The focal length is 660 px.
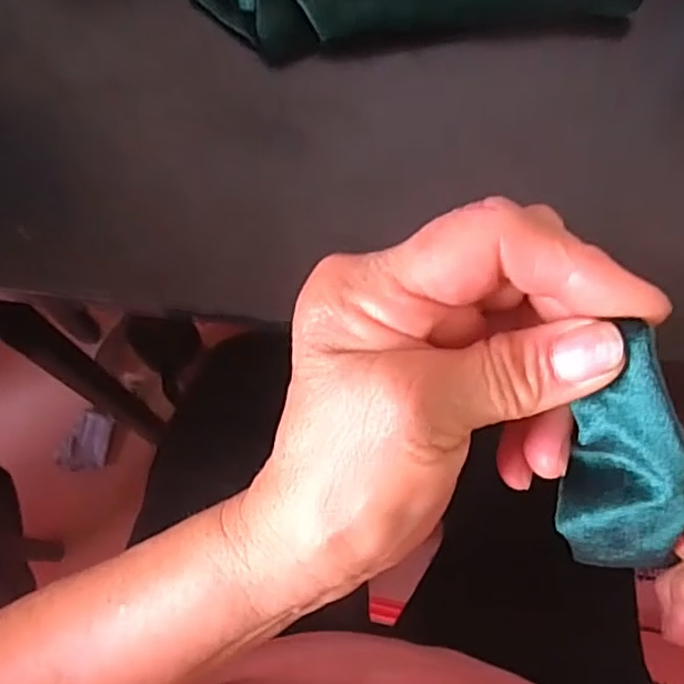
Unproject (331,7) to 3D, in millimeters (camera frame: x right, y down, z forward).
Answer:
(-3, -148, 353)

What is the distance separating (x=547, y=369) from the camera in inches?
6.98

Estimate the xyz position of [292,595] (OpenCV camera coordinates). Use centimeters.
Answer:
(-1.5, 8.1, 19.7)

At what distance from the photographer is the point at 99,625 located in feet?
0.709

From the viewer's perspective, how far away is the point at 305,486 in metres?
0.180

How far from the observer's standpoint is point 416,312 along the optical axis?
0.582ft

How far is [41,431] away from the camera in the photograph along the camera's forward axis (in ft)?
3.456

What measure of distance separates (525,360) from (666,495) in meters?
0.070

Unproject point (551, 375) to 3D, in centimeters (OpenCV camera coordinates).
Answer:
(5.7, 1.1, 17.7)

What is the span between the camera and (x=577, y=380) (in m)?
0.176

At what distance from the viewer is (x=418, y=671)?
0.308 meters

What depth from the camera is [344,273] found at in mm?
184

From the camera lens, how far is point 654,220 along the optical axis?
431 mm

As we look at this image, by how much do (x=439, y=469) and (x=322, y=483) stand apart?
3.2 centimetres
